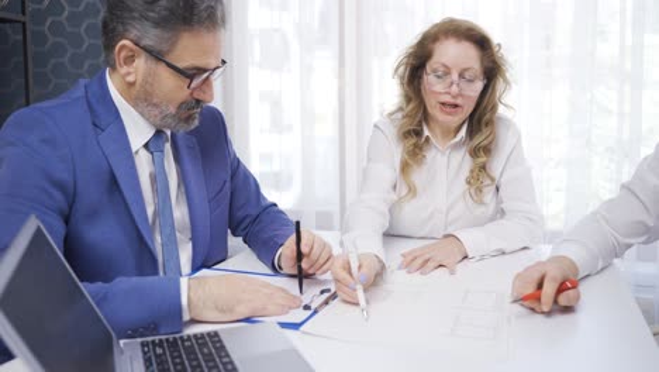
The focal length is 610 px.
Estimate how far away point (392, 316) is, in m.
1.023
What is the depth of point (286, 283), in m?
1.194
